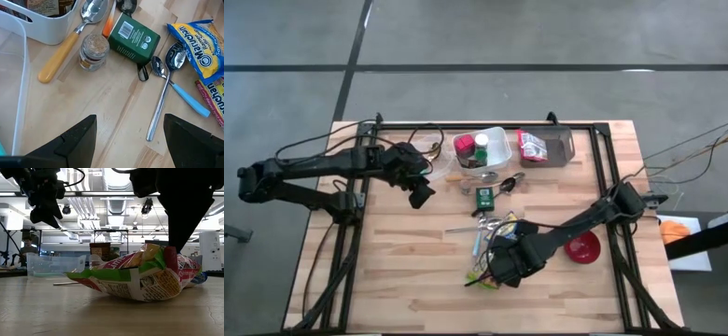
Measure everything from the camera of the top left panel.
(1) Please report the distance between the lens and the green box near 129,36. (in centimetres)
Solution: 27.8 centimetres.
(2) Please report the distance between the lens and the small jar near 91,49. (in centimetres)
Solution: 22.4 centimetres.
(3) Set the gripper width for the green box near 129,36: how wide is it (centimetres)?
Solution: 8.0 centimetres.
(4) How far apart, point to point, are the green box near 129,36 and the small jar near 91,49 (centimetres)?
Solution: 8.5 centimetres.
